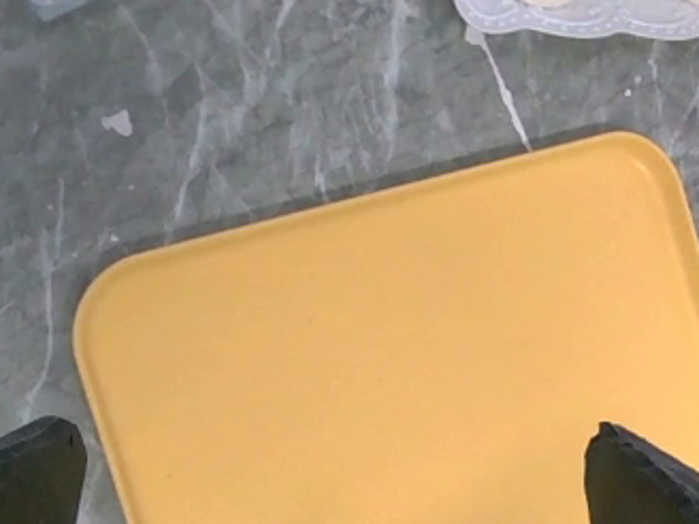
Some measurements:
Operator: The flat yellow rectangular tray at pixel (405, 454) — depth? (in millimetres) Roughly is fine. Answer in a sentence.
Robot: The camera is 410 mm from the flat yellow rectangular tray at pixel (405, 454).
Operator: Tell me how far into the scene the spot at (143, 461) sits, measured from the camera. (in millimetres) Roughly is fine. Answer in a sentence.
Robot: That's 371 mm.
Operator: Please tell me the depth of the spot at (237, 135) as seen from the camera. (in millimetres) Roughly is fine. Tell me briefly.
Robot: About 407 mm from the camera.
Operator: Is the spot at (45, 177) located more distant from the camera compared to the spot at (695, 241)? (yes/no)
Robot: No.
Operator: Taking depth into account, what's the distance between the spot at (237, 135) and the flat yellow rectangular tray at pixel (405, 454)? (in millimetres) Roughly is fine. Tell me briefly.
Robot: Somewhere around 160 mm.
